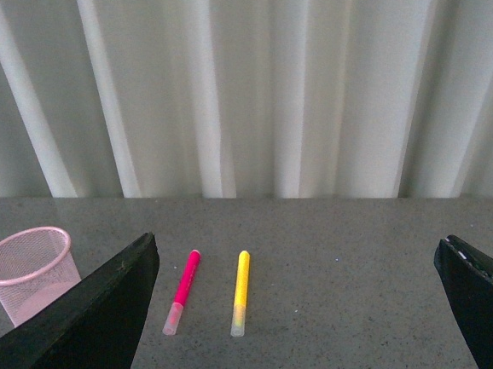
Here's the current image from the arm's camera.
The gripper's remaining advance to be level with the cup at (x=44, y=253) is 9 inches.
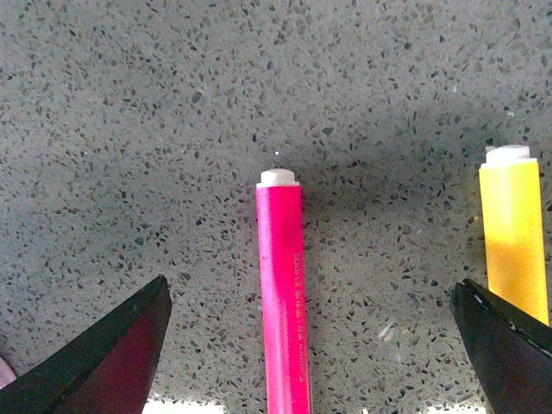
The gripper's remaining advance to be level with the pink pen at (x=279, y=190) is 1 inch.
